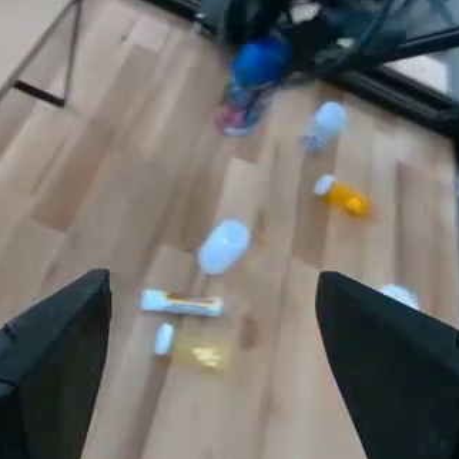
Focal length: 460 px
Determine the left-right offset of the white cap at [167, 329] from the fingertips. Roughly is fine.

23 millimetres to the left

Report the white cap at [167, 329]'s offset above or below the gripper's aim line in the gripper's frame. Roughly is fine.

178 millimetres down

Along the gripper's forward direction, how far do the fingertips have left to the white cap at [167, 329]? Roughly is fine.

around 247 millimetres

